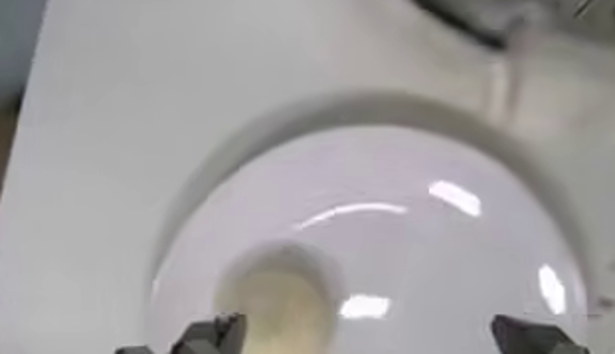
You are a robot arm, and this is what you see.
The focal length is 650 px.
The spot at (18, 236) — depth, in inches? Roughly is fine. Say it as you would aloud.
eighteen inches

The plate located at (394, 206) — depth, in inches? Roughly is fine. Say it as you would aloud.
eighteen inches

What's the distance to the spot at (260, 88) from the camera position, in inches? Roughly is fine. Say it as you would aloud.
eighteen inches

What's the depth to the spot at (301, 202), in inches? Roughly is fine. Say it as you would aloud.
eighteen inches

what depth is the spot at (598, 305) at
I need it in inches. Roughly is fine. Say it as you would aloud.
nineteen inches

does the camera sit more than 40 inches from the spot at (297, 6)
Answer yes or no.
no

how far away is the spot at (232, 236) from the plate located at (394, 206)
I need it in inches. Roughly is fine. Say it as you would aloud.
four inches

